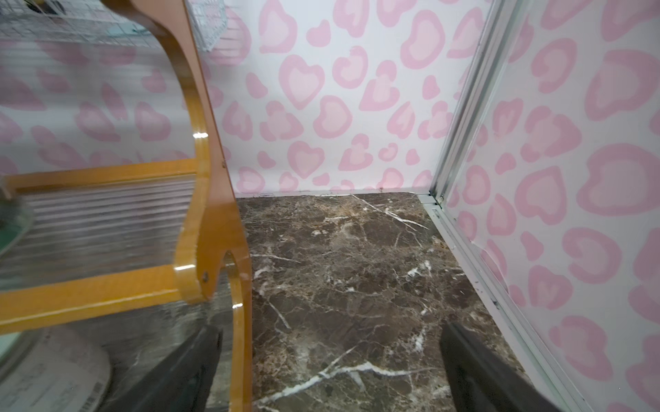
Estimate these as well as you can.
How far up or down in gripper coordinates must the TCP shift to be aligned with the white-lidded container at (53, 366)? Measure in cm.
8.2 centimetres down
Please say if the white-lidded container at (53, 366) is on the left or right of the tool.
Left
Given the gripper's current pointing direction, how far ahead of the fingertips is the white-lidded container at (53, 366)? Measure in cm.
3.6 centimetres
